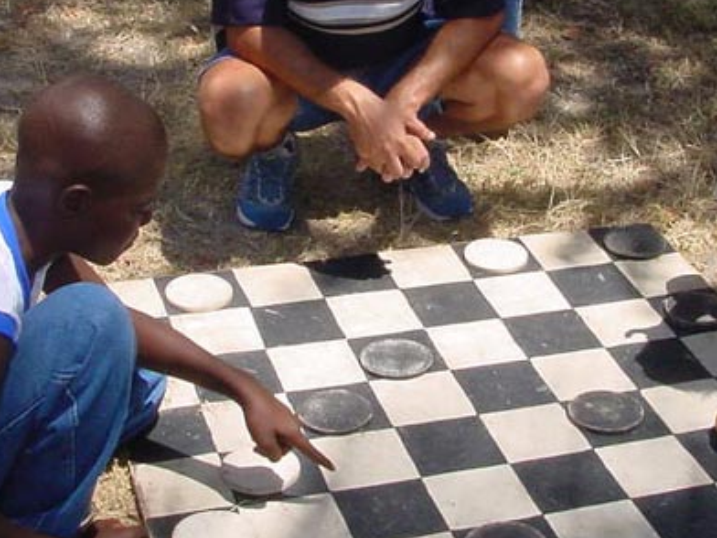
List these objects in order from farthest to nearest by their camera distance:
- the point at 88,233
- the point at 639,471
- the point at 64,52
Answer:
the point at 64,52, the point at 639,471, the point at 88,233

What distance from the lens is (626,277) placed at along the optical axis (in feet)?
10.7

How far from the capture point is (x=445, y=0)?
11.0ft

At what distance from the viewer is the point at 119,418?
2.32 metres

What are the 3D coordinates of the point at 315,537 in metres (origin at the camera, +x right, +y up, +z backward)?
(-0.07, -0.44, -2.50)

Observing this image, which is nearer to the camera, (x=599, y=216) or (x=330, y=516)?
(x=330, y=516)

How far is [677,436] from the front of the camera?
277cm

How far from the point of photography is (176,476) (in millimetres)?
2630

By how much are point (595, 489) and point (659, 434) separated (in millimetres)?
218

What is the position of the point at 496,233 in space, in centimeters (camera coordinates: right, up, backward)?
(32, 8, -348)

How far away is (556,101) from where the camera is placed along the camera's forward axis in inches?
160

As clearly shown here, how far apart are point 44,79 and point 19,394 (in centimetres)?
205

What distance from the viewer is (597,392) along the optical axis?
2865mm

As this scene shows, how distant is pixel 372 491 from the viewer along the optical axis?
261cm

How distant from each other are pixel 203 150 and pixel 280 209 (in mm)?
430

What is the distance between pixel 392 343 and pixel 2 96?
4.96 feet

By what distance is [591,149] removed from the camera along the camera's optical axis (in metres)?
3.83

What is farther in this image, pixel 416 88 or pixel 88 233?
pixel 416 88

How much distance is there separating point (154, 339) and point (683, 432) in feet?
3.29

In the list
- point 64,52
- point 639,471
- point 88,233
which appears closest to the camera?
point 88,233

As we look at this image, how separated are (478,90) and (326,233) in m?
0.48

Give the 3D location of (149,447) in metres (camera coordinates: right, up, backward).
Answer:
(-0.37, -0.31, -2.69)
